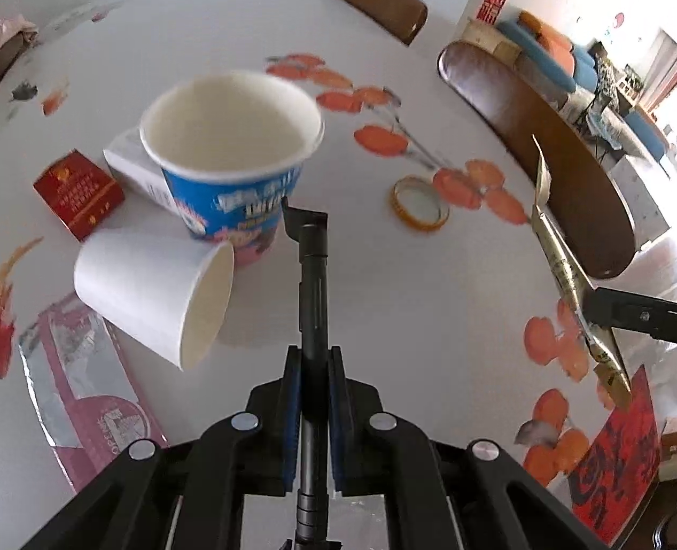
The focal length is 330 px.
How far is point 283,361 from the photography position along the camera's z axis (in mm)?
212

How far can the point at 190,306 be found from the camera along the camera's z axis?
152 millimetres

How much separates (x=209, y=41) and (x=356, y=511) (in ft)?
1.97

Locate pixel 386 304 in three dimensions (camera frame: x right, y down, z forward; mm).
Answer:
(37, 23, 253)

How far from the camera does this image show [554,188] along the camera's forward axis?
0.41 meters

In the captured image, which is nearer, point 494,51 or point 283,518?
point 283,518

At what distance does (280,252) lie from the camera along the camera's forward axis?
250 millimetres

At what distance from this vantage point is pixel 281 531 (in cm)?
15.9

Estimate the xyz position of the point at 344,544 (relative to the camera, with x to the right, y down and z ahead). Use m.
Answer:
(0.008, 0.177, 0.163)

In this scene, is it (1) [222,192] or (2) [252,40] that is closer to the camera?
(1) [222,192]

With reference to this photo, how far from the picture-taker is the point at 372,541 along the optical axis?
168 millimetres

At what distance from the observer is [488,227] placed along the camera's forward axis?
13.06 inches

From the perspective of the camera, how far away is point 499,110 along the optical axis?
1.463 feet

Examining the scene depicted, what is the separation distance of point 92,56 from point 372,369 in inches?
23.57

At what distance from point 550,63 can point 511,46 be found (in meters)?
0.39

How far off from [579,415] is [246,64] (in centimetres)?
58.6

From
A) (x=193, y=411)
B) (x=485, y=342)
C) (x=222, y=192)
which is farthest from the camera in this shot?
(x=485, y=342)

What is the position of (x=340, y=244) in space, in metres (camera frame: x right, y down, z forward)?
(0.001, -0.025, 0.267)

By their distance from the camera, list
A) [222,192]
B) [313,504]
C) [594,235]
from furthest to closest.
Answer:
[594,235] > [222,192] > [313,504]

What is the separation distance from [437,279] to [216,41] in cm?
47.0

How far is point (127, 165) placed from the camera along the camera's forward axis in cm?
20.7

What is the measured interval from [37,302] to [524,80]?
692mm

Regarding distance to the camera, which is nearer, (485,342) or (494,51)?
(485,342)
